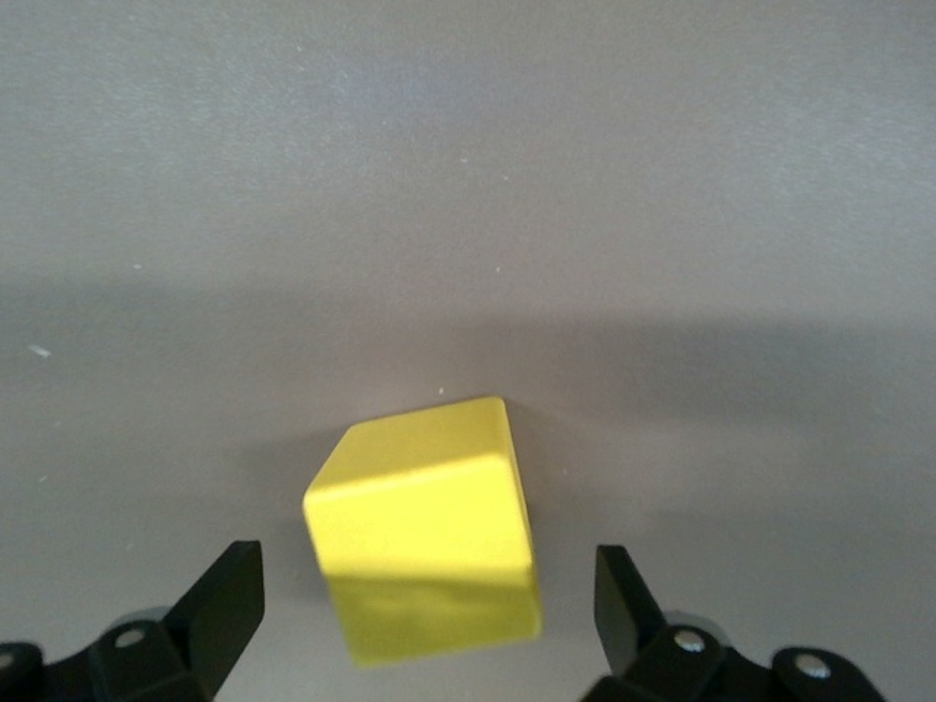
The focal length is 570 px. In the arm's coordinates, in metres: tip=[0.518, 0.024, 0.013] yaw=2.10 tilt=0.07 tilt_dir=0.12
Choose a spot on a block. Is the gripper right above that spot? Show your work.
Block: at (421, 531)
Going straight down, the gripper lands at: (434, 559)
Error right in the image ≈ 0.000 m
Error up in the image ≈ 0.024 m
Image right, in the arm's axes = (cos(yaw), sin(yaw)) = (cos(2.10), sin(2.10)) = (-0.505, 0.863)
Image up, in the arm's axes = (-sin(yaw), cos(yaw)) = (-0.863, -0.505)
Move = error right × image right + error up × image up = 0.000 × (-0.505, 0.863) + 0.024 × (-0.863, -0.505) = (-0.021, -0.012) m
Goal = tip + move = (0.518, 0.024) + (-0.021, -0.012) = (0.497, 0.012) m
Distance to move = √((-0.021)² + (-0.012)²) = 0.024 m
Lined up (within 0.02 m)? 0.024 ≥ 0.02, so no
